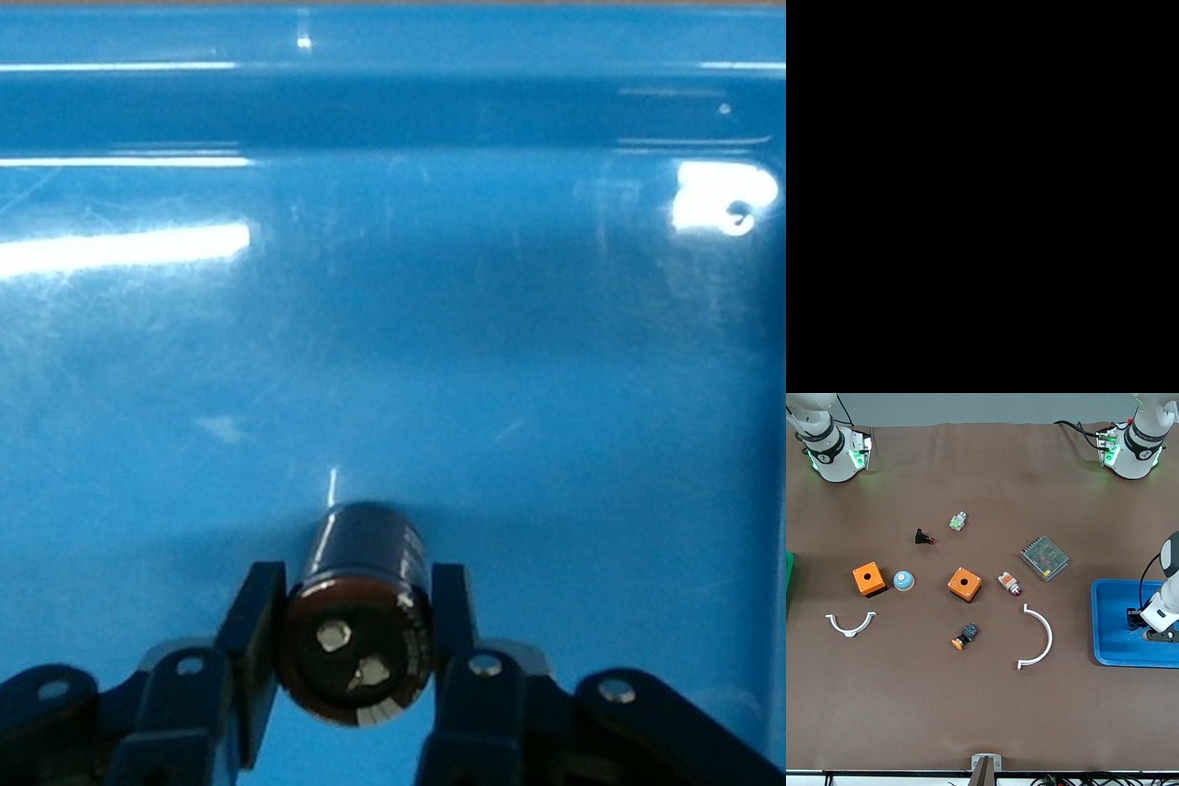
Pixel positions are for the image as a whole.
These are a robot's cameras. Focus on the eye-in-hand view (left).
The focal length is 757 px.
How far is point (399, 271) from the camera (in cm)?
18.1
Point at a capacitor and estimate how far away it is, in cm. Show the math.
Position in the image: (353, 611)
Opposite edges: (284, 613), (430, 613)
Apparent size = 430 - 284 = 146 px
Real size ~ 2.7 cm
Depth = focal length * real size / apparent size = 757 * 2.7 / 146 = 14.0 cm
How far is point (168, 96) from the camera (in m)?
0.154
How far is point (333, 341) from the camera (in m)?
0.182
